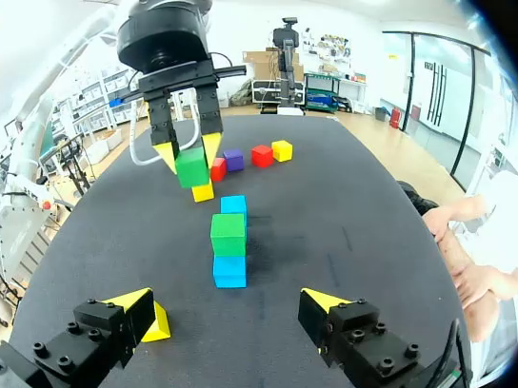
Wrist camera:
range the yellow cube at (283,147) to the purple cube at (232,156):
9.9 centimetres
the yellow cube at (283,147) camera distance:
35.3 centimetres
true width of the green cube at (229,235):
3.0 centimetres
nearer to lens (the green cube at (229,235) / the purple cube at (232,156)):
The green cube
